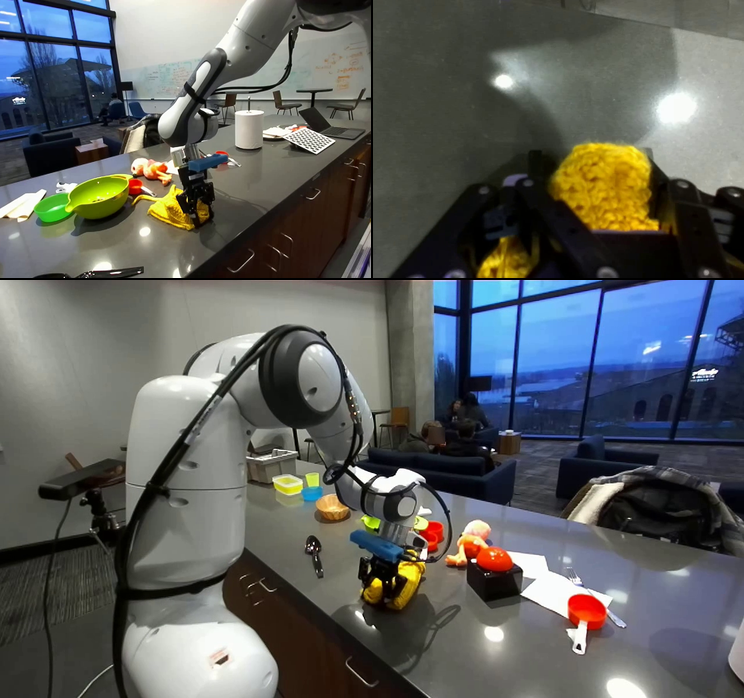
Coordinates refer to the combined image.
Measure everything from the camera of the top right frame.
Q: I'd like to know the distance between the cloth at column 607, row 185 and the point at column 729, row 73.
A: around 12.4 cm
Q: What's the camera's distance to the point at column 595, row 142?
A: around 17.9 cm
Q: Camera distance of the cloth at column 607, row 185?
A: around 14.9 cm
Q: If I drew a straight line from the point at column 403, row 240 to the point at column 595, row 142, how long would it be?
A: around 12.5 cm
Q: Can you tell me whether the point at column 425, row 46 or the point at column 708, row 212 is closer to the camera?
A: the point at column 708, row 212
Q: Give the depth of the point at column 527, row 154 relative to the camera.
A: around 17.0 cm
